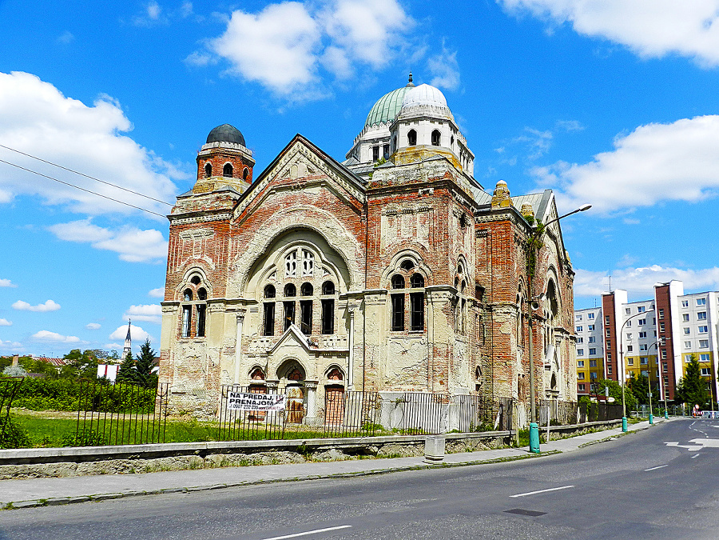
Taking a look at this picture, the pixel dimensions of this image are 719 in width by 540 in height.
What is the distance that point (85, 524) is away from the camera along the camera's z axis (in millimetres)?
8758

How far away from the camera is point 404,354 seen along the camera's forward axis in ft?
94.6

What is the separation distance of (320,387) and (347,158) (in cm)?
2446

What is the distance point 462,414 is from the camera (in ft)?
86.7

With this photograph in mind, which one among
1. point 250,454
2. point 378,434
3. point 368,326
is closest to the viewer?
point 250,454

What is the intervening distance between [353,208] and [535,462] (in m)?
15.9

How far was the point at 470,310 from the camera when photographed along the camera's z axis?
31.4 m

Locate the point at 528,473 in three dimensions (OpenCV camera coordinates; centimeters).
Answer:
(458, 551, 1698)

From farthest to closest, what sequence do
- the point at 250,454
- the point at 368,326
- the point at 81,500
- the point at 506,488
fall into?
the point at 368,326 → the point at 250,454 → the point at 506,488 → the point at 81,500

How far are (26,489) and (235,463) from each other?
5.66 m

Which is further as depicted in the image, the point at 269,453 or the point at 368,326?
the point at 368,326

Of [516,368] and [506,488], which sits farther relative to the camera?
[516,368]

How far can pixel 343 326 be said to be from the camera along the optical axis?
31.2 m

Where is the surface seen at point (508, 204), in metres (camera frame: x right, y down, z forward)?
(7.98, -3.51, 33.53)

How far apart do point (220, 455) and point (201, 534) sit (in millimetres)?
7920

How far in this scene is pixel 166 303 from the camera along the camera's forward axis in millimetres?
35688

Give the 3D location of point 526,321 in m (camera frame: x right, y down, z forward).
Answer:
(9.26, 2.84, 34.81)

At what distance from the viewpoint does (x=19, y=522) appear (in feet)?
29.0

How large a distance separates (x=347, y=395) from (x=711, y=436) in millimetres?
23750

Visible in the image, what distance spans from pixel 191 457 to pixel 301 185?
66.6 feet

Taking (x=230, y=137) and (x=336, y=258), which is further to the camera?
(x=230, y=137)

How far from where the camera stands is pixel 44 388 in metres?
35.9

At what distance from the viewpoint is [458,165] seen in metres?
33.6
